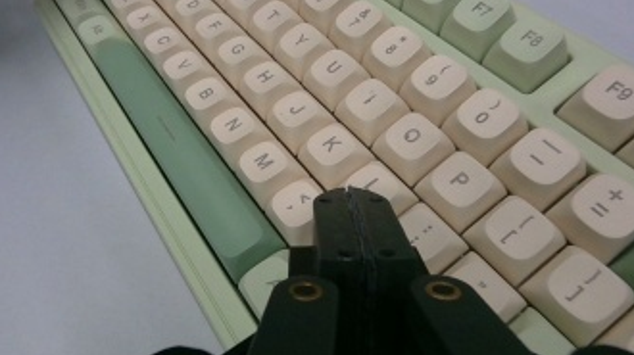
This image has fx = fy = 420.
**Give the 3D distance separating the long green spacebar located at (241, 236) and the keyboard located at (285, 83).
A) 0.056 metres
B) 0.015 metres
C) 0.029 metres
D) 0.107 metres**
A) 0.056 metres

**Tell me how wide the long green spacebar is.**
0.017 metres.

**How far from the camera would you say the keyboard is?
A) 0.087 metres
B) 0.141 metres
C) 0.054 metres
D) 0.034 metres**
B) 0.141 metres

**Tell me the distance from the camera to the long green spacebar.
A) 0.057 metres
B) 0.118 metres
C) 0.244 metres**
B) 0.118 metres

